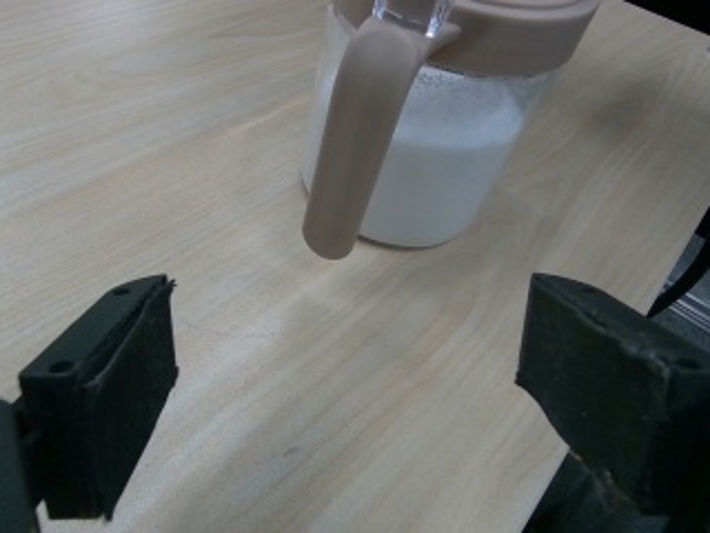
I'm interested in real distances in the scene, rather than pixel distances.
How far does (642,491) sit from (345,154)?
9.4 centimetres

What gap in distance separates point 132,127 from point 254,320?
0.381ft

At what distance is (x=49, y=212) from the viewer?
0.560 ft

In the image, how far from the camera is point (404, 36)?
11.4 centimetres

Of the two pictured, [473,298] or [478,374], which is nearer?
[478,374]

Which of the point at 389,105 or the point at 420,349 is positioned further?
the point at 420,349

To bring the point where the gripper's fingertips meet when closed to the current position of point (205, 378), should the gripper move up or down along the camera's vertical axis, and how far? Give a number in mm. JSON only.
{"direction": "down", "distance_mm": 27}

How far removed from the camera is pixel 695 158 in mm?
285

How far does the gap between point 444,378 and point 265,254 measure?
0.078 m

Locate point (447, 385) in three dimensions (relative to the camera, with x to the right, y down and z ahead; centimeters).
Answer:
(3.0, 3.9, 16.1)

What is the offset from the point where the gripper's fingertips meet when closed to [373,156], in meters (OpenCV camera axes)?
(0.006, -0.036, 0.013)

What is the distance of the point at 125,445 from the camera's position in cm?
7.4

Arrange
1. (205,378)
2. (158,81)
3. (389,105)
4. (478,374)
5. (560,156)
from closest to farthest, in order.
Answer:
(389,105)
(205,378)
(478,374)
(158,81)
(560,156)

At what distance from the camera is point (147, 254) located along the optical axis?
0.552ft

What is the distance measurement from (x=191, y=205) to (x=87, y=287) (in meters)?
0.052

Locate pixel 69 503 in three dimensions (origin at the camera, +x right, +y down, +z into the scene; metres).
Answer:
(-0.041, 0.034, 0.065)

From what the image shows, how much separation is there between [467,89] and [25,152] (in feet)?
0.573

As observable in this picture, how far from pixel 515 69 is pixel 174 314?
0.416 feet

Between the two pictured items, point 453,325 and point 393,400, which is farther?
point 453,325

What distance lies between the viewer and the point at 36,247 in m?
0.160

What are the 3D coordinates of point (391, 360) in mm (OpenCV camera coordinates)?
(12, 31, 162)

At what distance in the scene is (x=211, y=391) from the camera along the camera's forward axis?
0.142 m

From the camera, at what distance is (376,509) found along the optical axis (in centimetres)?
13.1

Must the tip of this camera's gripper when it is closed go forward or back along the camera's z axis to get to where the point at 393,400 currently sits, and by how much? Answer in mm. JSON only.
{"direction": "forward", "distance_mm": 39}

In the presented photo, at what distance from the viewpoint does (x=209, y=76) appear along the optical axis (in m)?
0.249

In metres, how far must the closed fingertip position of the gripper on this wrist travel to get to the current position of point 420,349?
0.062

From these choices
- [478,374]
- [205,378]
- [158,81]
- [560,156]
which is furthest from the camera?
[560,156]
